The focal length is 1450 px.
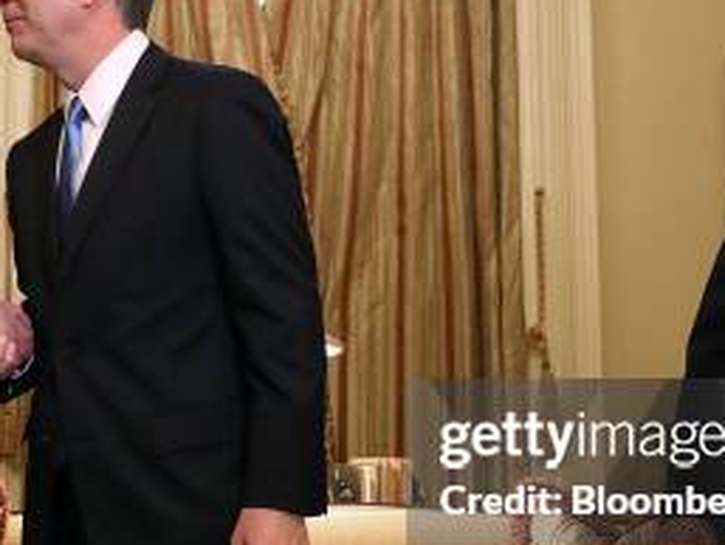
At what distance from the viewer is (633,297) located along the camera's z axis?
16.1ft

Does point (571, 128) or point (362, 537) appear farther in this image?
point (571, 128)

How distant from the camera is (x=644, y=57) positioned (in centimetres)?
497

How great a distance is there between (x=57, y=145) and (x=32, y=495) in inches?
18.4

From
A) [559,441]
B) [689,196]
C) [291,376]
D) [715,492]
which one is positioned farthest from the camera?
[689,196]

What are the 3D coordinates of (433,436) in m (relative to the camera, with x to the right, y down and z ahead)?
(0.22, 0.51, 4.59)

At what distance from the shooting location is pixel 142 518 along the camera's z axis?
164cm

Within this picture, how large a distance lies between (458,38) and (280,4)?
61 centimetres

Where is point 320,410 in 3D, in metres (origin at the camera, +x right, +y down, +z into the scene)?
(-0.05, 0.16, 1.69)

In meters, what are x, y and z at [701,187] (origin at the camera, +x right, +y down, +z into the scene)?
(1.12, -0.28, 4.94)

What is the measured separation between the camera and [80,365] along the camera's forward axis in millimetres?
1688

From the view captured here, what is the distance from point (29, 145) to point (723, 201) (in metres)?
3.40

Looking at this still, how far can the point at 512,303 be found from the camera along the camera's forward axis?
188 inches

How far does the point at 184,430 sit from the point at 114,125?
0.39 meters

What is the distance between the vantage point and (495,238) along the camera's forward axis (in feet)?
15.8

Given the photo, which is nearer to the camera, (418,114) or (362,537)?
(362,537)

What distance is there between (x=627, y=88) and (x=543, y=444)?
4.06 ft

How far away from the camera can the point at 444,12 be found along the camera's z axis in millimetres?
4878

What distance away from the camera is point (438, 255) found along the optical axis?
15.7 feet

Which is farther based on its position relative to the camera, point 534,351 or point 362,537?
point 534,351

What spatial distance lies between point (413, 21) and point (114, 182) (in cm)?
327

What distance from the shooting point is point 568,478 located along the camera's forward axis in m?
3.87

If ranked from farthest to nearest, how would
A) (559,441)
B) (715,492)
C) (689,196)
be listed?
(689,196) > (559,441) > (715,492)
